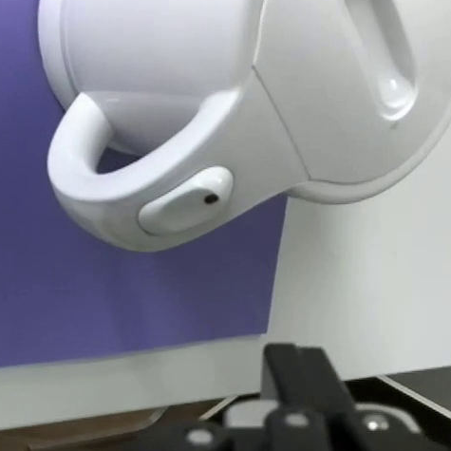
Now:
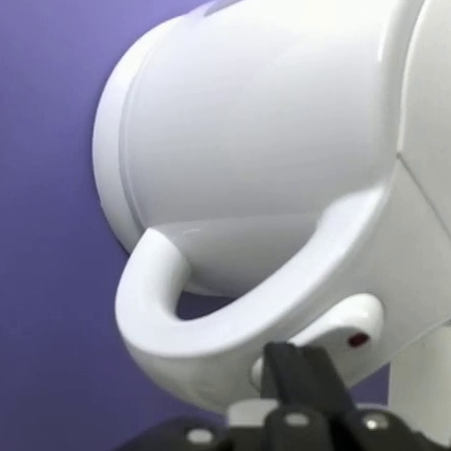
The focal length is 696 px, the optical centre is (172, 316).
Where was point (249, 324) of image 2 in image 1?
[140, 180]
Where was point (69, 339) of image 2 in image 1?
[10, 181]
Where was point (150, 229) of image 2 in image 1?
[82, 93]
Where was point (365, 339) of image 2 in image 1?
[216, 199]
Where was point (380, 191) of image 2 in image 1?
[237, 92]
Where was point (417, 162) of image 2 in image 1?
[266, 73]
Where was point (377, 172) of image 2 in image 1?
[238, 77]
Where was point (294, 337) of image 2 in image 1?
[169, 193]
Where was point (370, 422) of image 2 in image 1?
on the gripper
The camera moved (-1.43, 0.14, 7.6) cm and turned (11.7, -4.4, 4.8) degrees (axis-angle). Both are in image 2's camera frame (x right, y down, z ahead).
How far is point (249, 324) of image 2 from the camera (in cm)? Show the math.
Match in image 1: (140, 180)
Lens distortion: small
Without the rotation = (140, 180) rotated by (-11.7, 4.4, -4.8) degrees = (189, 325)
Parallax in x = 189 − 249 = -60 px
Pixels from centre = 189 − 172 = 17 px
Depth = (focal length × move right − pixels from centre × move ahead) / parallax = (696 × (-1.43) − 17 × 7.6) / (-60) = (-995.28 − 129.2) / (-60) = -1124.48 / (-60) = 18.7 cm
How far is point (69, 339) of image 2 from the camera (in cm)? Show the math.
Match in image 1: (10, 181)
Lens distortion: small
Without the rotation = (10, 181) rotated by (-11.7, 4.4, -4.8) degrees = (63, 337)
Parallax in x = 63 − 69 = -6 px, too small to triangulate
Depth by eye ≈ 32.5 cm
